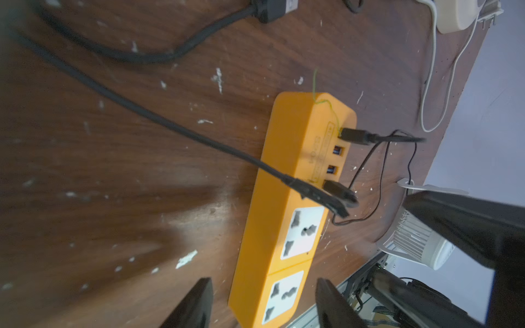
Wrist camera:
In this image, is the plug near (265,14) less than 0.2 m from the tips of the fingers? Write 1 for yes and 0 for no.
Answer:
1
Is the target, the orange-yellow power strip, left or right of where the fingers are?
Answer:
right
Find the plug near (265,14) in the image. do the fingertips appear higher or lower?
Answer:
lower
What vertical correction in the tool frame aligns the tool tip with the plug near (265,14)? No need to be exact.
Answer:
0.11 m up
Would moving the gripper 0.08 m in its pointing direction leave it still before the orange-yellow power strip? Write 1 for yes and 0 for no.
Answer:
0
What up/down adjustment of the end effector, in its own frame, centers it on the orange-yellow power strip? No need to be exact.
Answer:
0.05 m up
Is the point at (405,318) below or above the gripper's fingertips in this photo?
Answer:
below
